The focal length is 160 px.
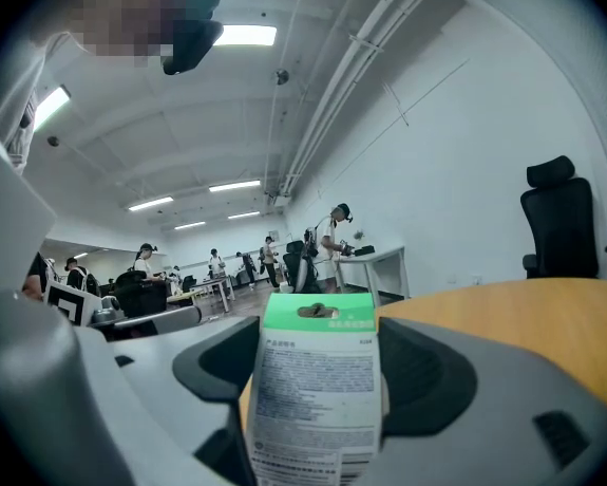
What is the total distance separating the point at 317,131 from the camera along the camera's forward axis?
7.193 feet

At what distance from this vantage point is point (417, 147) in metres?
1.224

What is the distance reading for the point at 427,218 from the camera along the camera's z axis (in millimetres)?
1344

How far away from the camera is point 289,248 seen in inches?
110.28

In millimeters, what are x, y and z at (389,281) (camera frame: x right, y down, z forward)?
(1211, 557, 2054)

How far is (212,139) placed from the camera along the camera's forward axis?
9.423ft

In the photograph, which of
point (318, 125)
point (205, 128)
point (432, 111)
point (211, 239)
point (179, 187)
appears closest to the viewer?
point (432, 111)

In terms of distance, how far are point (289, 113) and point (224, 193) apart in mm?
3465

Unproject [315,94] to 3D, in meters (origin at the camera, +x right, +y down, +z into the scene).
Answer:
(0.160, -2.675, 2.241)

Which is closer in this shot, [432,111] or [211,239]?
[432,111]

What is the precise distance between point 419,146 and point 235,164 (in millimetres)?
4230

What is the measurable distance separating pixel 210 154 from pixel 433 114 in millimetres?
4262

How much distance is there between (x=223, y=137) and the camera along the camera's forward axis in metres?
2.916

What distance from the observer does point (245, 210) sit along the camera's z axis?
5.988 m

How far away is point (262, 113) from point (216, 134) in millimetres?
1066

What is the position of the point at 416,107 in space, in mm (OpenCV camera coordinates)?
(1097, -1360, 1060)

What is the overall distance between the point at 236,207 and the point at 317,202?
3.614 metres

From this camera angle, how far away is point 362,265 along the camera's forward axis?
2.579 meters

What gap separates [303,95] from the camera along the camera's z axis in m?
1.925

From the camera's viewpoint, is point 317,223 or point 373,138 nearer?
point 373,138

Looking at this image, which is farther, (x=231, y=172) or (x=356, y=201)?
(x=231, y=172)

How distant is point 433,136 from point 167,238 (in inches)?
318.85

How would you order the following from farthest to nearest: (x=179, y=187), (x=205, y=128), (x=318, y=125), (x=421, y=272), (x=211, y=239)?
(x=211, y=239) → (x=179, y=187) → (x=205, y=128) → (x=318, y=125) → (x=421, y=272)
